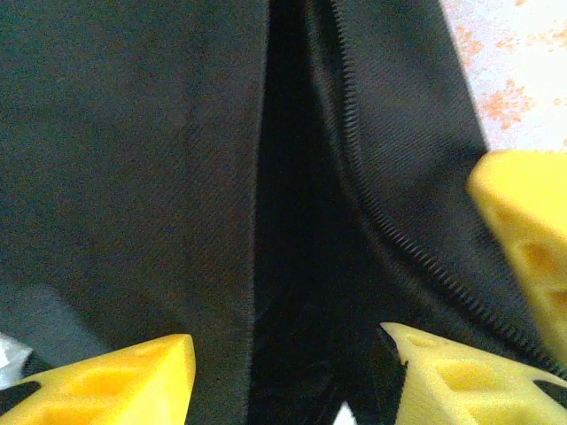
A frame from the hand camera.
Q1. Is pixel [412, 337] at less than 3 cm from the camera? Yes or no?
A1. No.

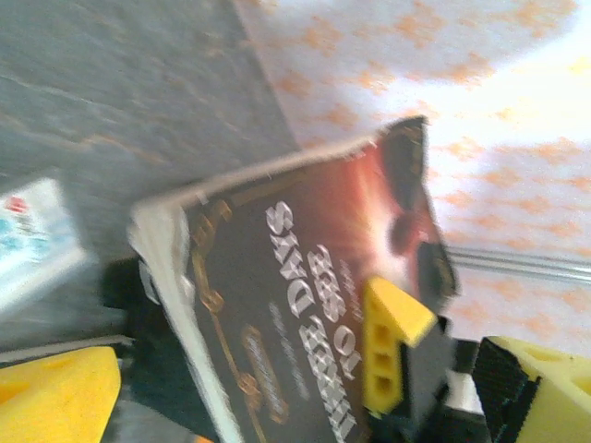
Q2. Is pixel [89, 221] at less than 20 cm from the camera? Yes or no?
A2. No.

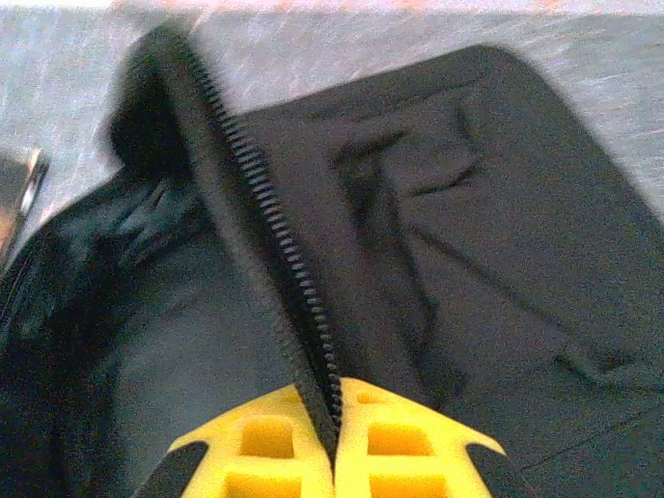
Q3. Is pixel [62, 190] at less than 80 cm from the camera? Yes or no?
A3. Yes.

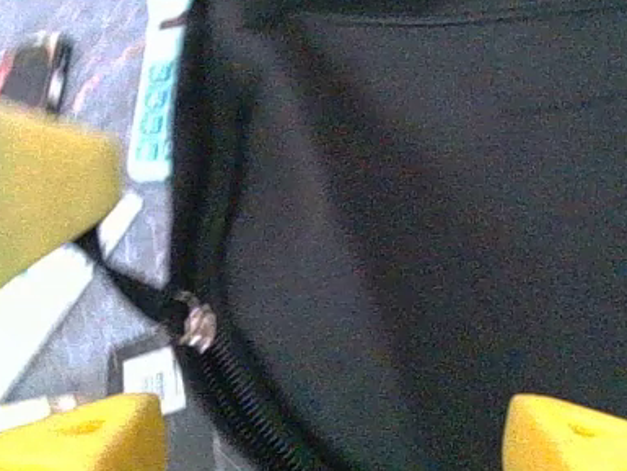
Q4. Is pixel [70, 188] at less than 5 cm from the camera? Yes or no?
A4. No.

